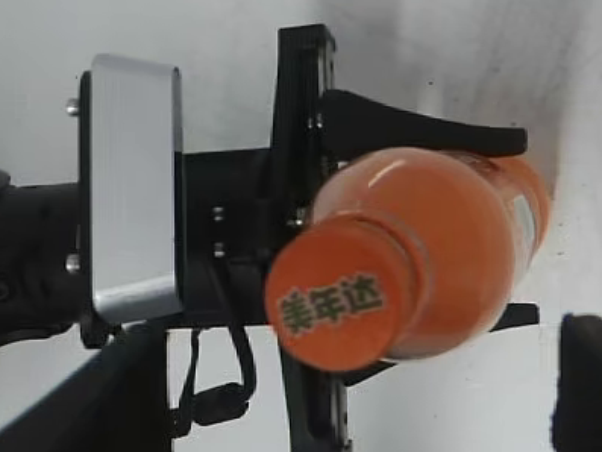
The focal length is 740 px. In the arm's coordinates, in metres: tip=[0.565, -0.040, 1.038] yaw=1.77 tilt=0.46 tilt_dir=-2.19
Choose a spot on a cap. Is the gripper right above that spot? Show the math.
Cap: at (344, 295)
Going straight down, the gripper lands at: (413, 330)
Error right in the image ≈ -0.013 m
Error up in the image ≈ 0.009 m
Image right, in the arm's axes = (cos(yaw), sin(yaw)) = (cos(1.77), sin(1.77)) = (-0.198, 0.980)
Image up, in the arm's axes = (-sin(yaw), cos(yaw)) = (-0.980, -0.198)
Move = error right × image right + error up × image up = -0.013 × (-0.198, 0.980) + 0.009 × (-0.980, -0.198) = (-0.006, -0.015) m
Goal = tip + move = (0.565, -0.040) + (-0.006, -0.015) = (0.559, -0.055) m
Length of the move = √((-0.006)² + (-0.015)²) = 0.016 m
Lined up (within 0.02 m)? 0.016 < 0.02, so yes
